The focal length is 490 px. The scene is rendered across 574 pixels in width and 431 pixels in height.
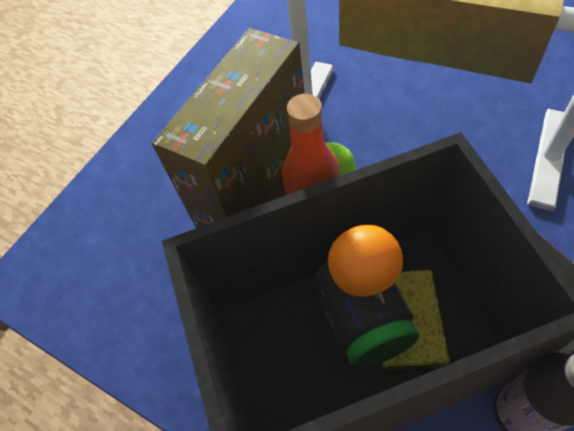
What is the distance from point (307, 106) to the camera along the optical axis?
16.71 inches

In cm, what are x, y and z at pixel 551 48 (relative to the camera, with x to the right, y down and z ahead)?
(40.3, -25.4, 74.7)

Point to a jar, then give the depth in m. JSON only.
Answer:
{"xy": [366, 321], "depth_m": 0.450}

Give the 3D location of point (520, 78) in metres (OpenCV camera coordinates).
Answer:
(0.257, -0.151, 0.538)

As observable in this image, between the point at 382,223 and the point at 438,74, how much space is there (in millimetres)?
326

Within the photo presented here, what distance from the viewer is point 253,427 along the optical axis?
1.665 ft

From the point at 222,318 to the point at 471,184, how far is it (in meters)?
0.311

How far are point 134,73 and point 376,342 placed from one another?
1.889 meters

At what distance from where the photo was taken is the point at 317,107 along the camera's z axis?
1.387 feet

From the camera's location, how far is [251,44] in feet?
1.684

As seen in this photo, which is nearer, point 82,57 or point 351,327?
point 351,327

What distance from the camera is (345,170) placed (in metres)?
0.606

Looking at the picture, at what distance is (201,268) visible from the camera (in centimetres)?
48.4

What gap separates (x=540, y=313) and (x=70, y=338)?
50.8cm

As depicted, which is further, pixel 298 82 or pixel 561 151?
pixel 561 151

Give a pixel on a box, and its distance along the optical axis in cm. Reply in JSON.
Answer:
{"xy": [234, 130], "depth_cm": 45.8}

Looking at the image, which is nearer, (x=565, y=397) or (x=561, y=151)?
(x=565, y=397)

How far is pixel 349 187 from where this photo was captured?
45.8 cm

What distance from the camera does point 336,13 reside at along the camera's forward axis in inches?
33.15
